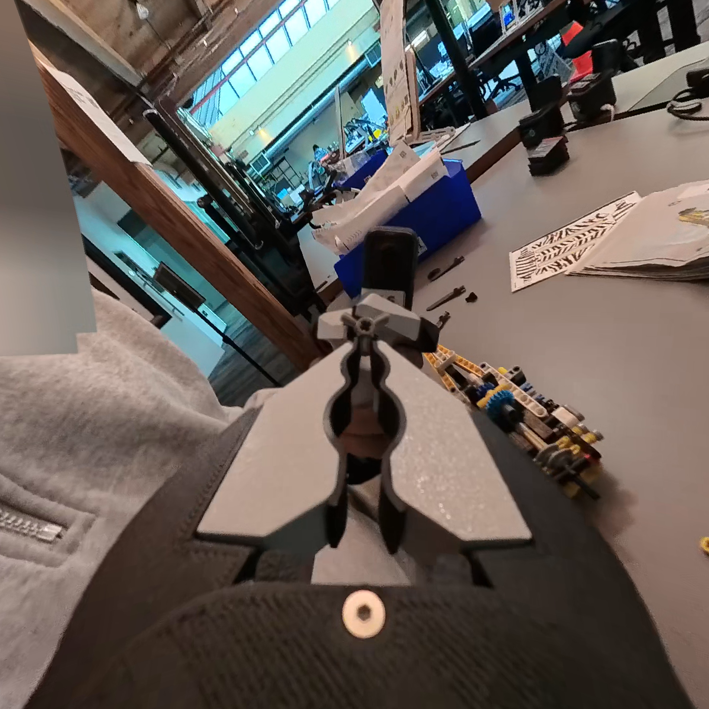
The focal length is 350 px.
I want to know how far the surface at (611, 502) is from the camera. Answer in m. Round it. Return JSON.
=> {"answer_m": 0.2}
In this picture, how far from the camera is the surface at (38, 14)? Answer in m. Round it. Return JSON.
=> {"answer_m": 3.4}
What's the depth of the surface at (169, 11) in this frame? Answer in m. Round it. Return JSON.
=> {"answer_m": 4.7}
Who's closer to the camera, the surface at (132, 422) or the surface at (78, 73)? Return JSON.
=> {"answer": "surface at (132, 422)"}
